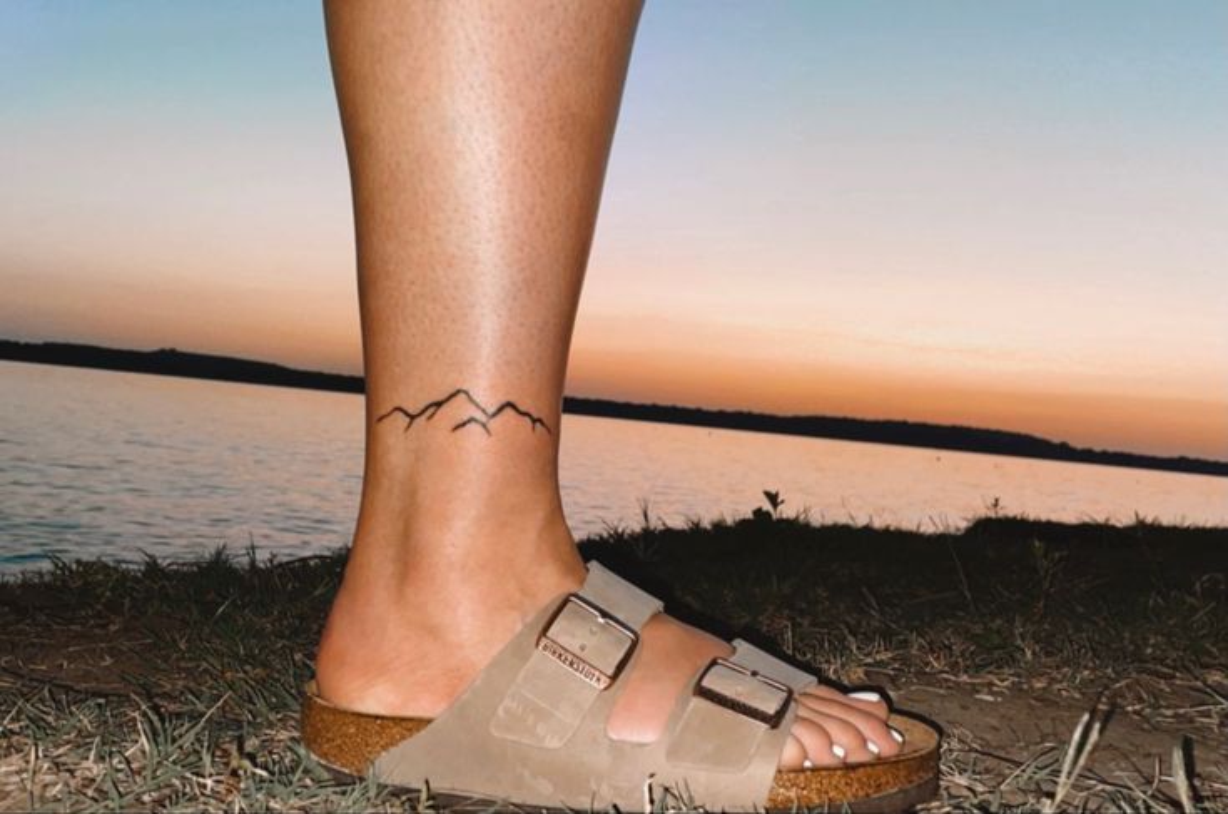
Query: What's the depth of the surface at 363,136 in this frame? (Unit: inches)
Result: Close to 26.3 inches.
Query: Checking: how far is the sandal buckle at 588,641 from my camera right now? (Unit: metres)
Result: I'd estimate 0.653 metres.
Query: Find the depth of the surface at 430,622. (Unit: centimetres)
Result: It's about 65.8 centimetres away.
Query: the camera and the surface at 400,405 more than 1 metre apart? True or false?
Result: false
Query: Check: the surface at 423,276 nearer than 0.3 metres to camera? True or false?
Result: false
